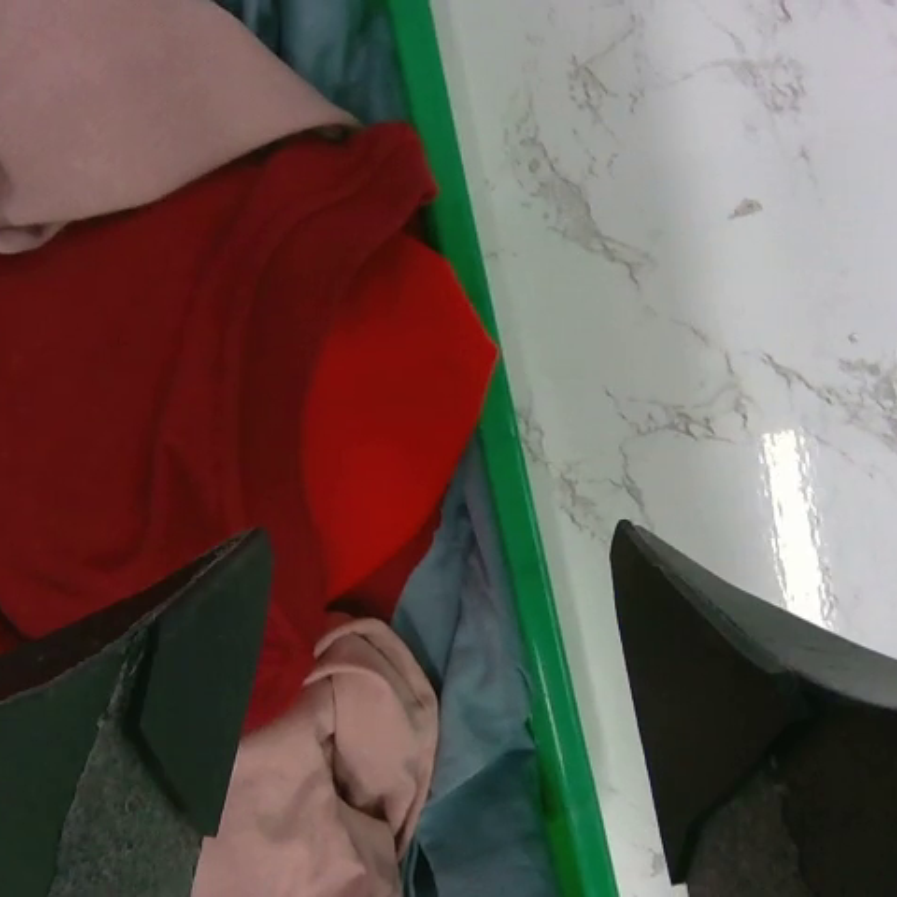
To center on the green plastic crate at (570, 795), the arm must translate right.
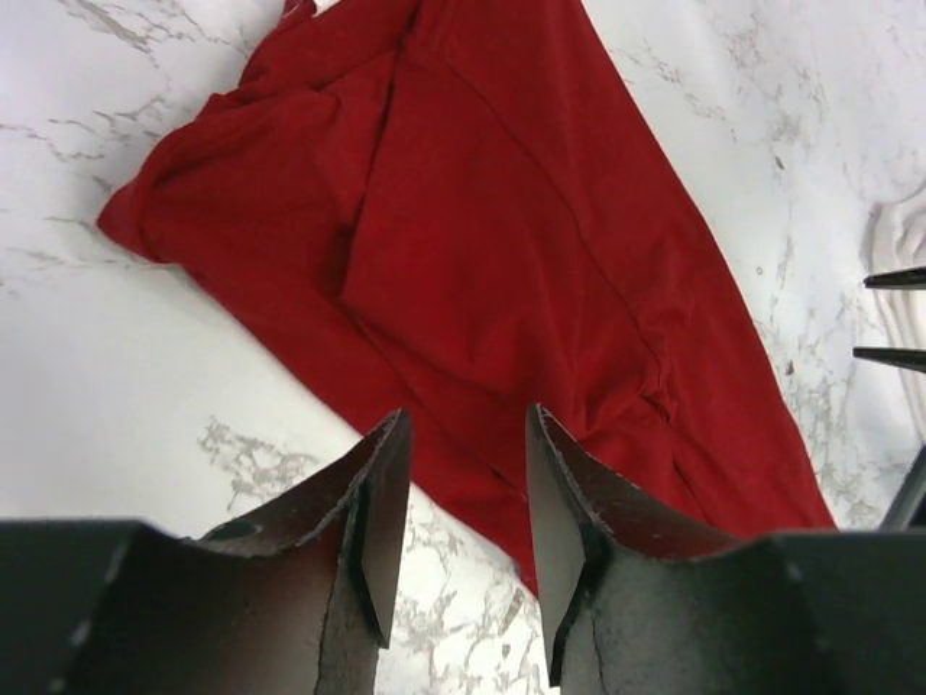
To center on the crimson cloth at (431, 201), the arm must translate left.
